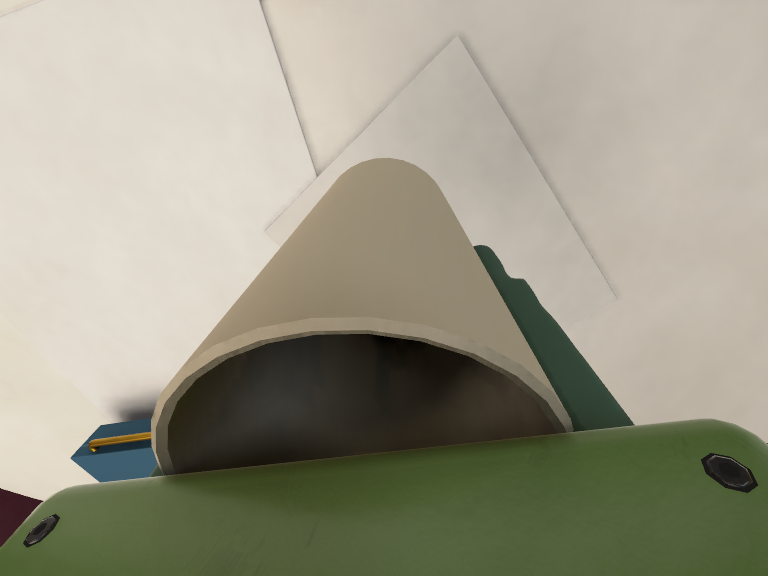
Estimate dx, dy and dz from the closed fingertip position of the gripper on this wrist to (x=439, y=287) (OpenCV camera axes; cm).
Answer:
(0.7, 0.4, -9.8)

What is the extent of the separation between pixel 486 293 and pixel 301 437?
7.0 cm

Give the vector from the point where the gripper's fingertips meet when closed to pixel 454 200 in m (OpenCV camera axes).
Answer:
(0.072, -0.087, 0.177)

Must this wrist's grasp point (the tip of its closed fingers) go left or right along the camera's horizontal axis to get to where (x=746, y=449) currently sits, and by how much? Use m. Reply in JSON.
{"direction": "right", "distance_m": 0.041}

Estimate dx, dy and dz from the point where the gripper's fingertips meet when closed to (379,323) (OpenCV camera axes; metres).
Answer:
(-0.002, 0.009, -0.109)

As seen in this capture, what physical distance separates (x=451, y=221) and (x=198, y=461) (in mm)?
85

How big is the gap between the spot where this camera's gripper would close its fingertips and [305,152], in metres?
0.220

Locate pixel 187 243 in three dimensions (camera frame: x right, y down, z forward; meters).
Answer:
(-0.227, -0.051, 0.359)

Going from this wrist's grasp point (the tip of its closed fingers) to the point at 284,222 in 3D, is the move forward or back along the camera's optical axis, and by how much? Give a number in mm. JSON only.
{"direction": "forward", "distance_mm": 193}

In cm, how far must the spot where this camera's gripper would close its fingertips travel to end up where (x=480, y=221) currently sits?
22.4

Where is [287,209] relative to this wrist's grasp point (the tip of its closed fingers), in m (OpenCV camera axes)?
(-0.105, -0.080, 0.186)

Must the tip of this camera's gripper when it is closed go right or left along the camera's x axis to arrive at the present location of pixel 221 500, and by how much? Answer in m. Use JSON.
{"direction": "left", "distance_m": 0.026}

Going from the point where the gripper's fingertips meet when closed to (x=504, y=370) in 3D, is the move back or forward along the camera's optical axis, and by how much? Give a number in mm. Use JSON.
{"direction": "back", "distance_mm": 106}

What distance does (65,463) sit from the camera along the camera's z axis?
23.83 inches

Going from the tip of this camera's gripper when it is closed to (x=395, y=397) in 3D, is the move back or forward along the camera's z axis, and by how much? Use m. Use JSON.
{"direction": "back", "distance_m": 0.034}

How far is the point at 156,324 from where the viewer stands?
1.381ft

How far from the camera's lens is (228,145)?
305 mm

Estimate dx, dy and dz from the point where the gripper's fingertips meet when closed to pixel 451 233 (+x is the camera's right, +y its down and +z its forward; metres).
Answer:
(0.015, -0.010, -0.067)

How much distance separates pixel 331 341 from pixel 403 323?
97mm

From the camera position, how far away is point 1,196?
338mm
